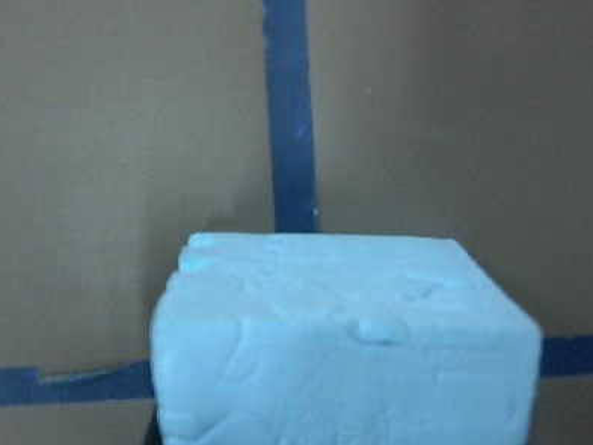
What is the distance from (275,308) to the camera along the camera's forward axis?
0.396 ft

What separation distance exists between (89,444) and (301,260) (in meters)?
0.090

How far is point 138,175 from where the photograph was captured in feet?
0.578

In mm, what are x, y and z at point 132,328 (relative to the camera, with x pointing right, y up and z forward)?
(-43, -28, 185)

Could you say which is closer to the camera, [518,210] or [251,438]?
[251,438]

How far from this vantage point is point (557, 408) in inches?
7.59

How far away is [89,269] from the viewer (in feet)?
0.595

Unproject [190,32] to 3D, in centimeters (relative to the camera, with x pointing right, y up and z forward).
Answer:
(-2.6, 4.7, 16.8)

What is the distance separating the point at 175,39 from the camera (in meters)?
0.169

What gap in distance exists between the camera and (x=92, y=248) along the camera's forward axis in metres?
0.180

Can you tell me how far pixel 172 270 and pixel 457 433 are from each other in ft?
0.287

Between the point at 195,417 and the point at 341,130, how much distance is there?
84 millimetres

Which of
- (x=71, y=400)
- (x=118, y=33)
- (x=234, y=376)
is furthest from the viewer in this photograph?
(x=71, y=400)

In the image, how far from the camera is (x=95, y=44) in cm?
16.9

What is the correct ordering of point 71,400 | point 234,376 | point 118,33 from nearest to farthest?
point 234,376, point 118,33, point 71,400

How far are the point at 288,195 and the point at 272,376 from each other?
6.8 centimetres

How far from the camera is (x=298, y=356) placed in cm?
11.8

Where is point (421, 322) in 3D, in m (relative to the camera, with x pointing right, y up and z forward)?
(0.021, -0.016, 0.119)

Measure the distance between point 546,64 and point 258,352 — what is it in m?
0.107

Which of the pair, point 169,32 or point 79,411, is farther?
point 79,411

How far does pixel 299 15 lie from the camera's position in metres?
0.168

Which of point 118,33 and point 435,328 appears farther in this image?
point 118,33

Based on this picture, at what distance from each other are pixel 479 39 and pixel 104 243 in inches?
4.23
